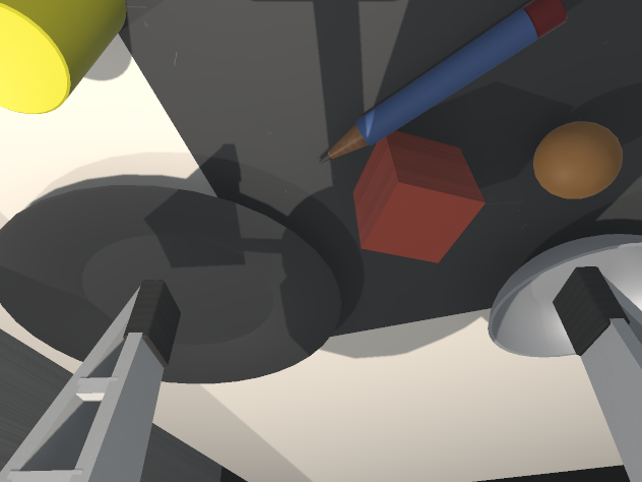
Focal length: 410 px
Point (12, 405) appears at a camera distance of 49.7 centimetres.
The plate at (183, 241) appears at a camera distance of 27.2 centimetres.
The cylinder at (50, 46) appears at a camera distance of 12.3 centimetres.
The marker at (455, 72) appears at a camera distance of 18.6 centimetres.
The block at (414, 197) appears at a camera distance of 19.6 centimetres.
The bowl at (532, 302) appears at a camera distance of 34.0 centimetres.
